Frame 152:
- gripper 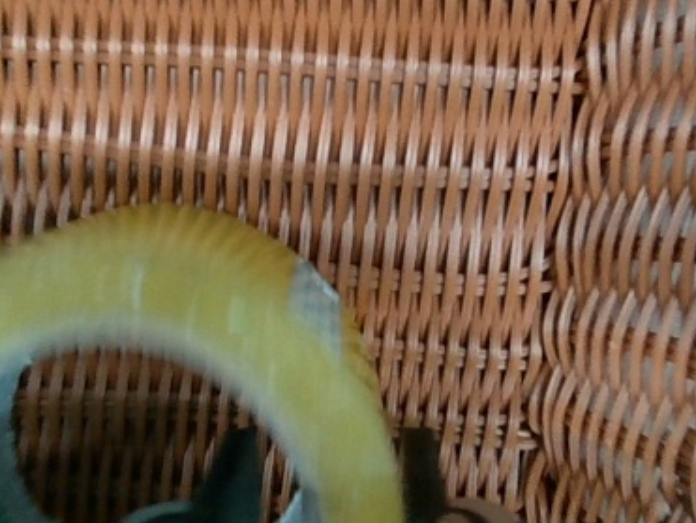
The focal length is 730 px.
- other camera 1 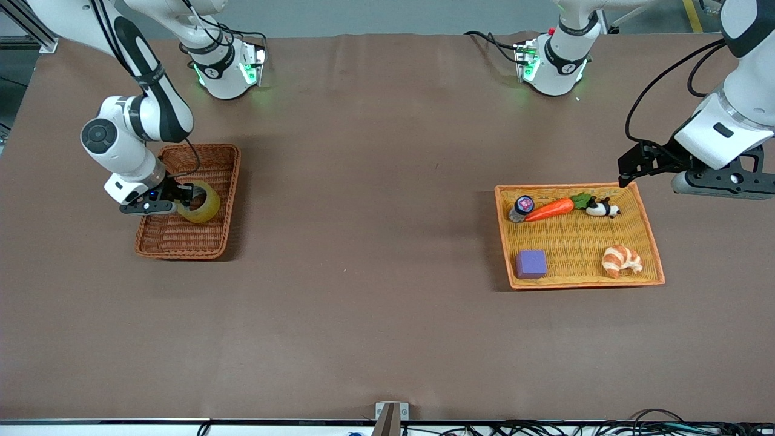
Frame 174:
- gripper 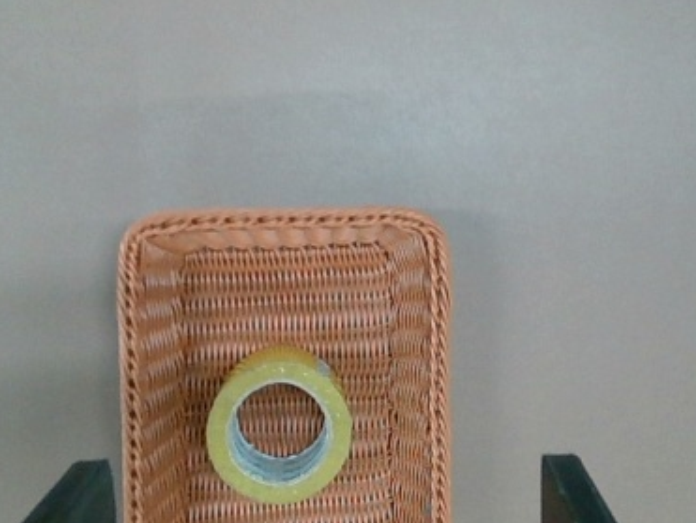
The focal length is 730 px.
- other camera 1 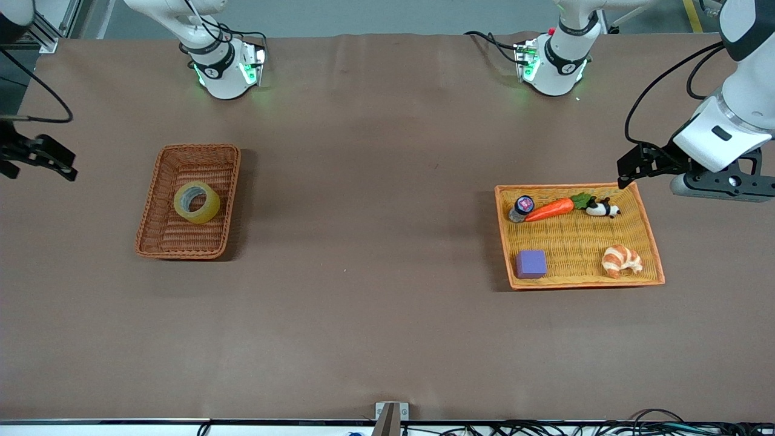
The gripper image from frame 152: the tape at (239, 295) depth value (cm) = 13
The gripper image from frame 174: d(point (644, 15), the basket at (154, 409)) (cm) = 51
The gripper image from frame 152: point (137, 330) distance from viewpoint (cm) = 13
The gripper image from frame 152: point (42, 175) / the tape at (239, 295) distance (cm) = 7
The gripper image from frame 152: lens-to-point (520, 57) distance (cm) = 16
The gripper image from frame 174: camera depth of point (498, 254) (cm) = 61
